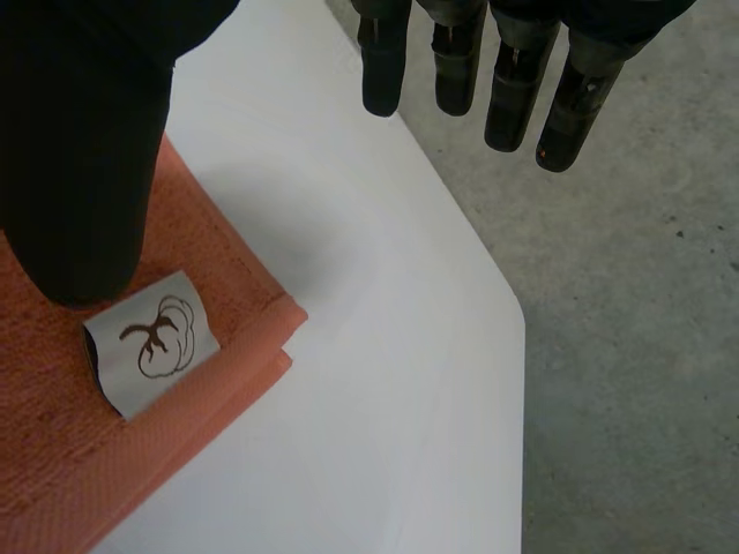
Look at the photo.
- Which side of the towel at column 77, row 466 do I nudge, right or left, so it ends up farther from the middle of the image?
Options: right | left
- right
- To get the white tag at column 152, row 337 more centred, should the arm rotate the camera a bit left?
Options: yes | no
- yes
